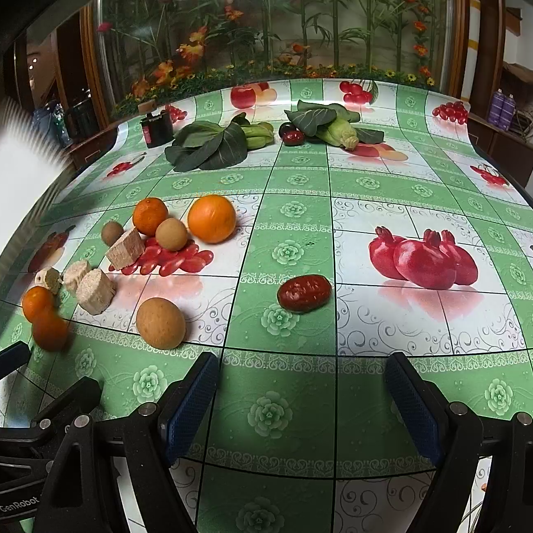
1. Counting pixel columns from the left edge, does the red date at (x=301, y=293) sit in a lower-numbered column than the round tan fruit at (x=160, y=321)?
no
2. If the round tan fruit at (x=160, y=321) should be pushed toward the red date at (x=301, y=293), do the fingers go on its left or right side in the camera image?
left
